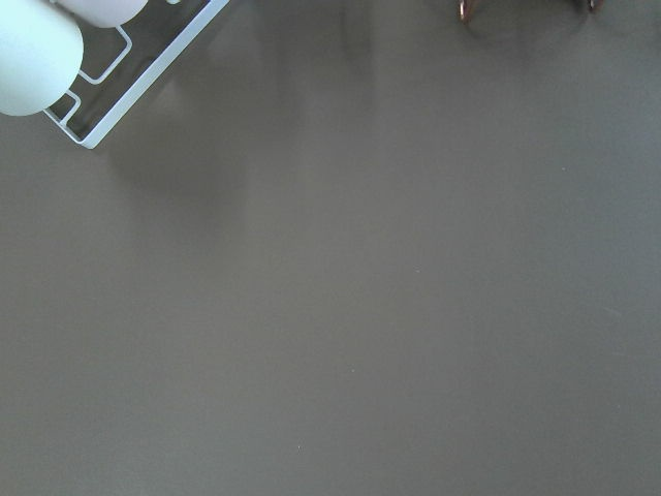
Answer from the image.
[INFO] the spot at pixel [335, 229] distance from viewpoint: 34.5 cm.
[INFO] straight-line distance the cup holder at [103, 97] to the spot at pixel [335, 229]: 21.1 cm.
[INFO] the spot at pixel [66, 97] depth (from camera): 37.8 cm.
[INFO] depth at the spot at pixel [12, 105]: 28.1 cm.
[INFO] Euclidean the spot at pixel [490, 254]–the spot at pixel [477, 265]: 1.1 cm.
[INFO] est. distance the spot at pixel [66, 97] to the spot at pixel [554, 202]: 37.4 cm.
